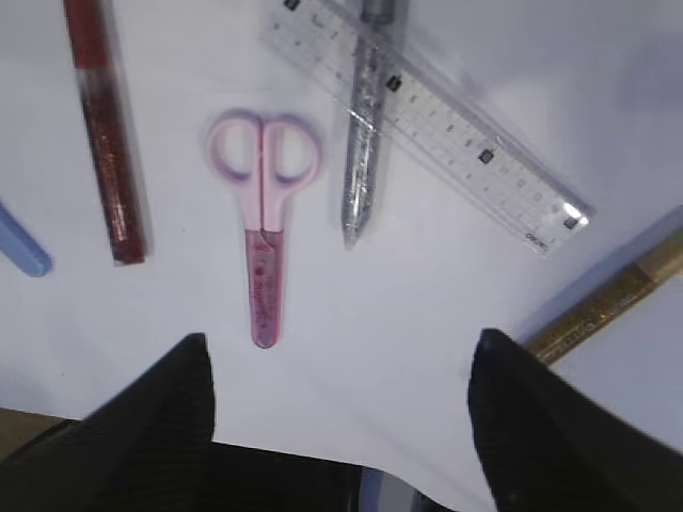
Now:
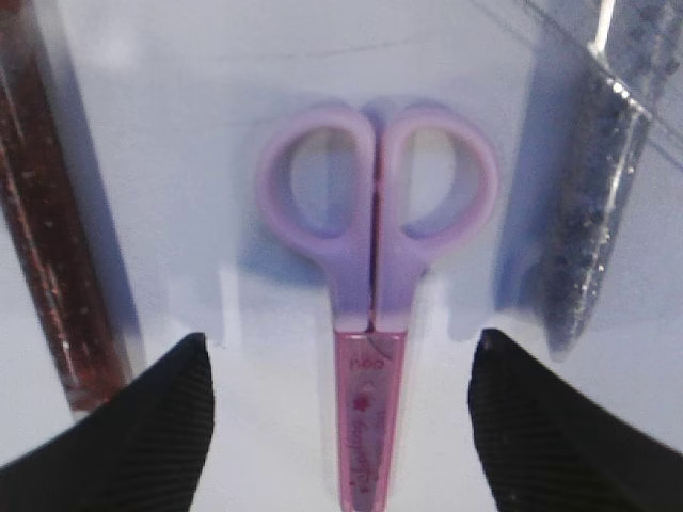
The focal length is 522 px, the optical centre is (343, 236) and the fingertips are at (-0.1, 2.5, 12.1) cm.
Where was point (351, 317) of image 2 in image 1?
[252, 222]
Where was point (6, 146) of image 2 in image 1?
[95, 123]
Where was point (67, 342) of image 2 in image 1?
[114, 220]
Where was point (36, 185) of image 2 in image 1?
[107, 142]
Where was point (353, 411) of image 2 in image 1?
[255, 275]
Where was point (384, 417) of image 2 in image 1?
[272, 281]
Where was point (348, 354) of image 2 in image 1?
[251, 242]
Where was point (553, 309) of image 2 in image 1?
[344, 221]
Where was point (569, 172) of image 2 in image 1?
[349, 154]
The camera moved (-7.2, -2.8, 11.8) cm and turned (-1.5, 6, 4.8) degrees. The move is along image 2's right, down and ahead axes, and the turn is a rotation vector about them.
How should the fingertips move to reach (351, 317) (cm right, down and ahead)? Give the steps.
Match in image 1: (252, 222)
Lens distortion: small
With the camera's turn undone = (252, 222) rotated by (1.5, -6, -4.8) degrees = (193, 218)
Shift in x = 193 - 351 = -158 px
Pixels from centre = 193 - 343 = -150 px
Depth = (focal length * move right - pixels from centre * move ahead) / shift = (522 * (-7.2) - (-150) * 11.8) / (-158) = (-3758.4 - (-1770)) / (-158) = -1988.4 / (-158) = 12.6 cm
Right of the camera = (x - centre x) * depth / focal length = (351 - 343) * 12.6 / 522 = 0.2 cm
Down from the camera = (y - centre y) * depth / focal length = (317 - 236) * 12.6 / 522 = 2.0 cm
From the fingertips = (right, down, depth) - fingertips = (0.2, 2.0, 12.6) - (-0.1, 2.5, 12.1) = (0.3, -0.5, 0.5) cm
Between the fingers? maybe
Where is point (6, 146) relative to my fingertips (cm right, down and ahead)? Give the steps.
Match in image 1: (95, 123)
Lens distortion: small, but the point shifts too little to triangulate reliably
Estimated depth: about 10.6 cm
Right of the camera = (x - centre x) * depth / focal length = (6 - 343) * 10.6 / 522 = -6.8 cm
Down from the camera = (y - centre y) * depth / focal length = (146 - 236) * 10.6 / 522 = -1.8 cm
From the fingertips = (right, down, depth) - fingertips = (-6.8, -1.8, 10.6) - (-0.1, 2.5, 12.1) = (-6.7, -4.3, -1.5) cm
Between the fingers? no
